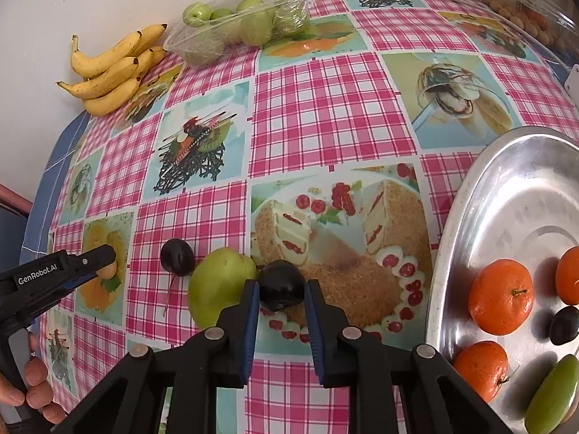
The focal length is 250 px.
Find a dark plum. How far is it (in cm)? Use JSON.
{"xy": [281, 284], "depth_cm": 12.4}
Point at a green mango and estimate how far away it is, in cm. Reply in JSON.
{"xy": [220, 287], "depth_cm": 12.3}
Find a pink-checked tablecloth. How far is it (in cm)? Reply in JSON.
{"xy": [320, 109], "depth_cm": 17.6}
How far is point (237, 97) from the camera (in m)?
0.212
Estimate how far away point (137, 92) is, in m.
0.317
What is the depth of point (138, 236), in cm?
20.0
